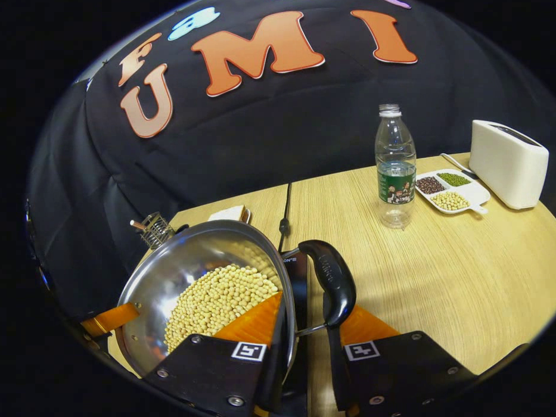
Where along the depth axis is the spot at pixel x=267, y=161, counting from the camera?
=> 565 mm
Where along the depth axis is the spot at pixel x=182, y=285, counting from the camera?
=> 253 mm
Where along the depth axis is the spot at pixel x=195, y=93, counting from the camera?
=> 425 mm
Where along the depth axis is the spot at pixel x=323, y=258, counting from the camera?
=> 124 mm
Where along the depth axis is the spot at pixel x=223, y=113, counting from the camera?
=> 473 mm
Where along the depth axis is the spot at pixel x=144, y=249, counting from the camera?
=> 638 mm
